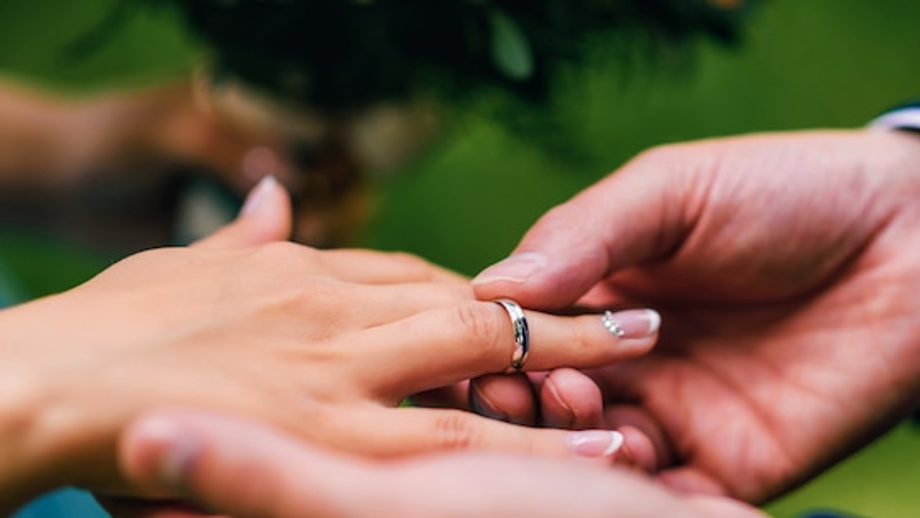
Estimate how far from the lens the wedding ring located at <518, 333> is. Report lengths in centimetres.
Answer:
42.0
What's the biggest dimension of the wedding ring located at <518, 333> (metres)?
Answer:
0.018
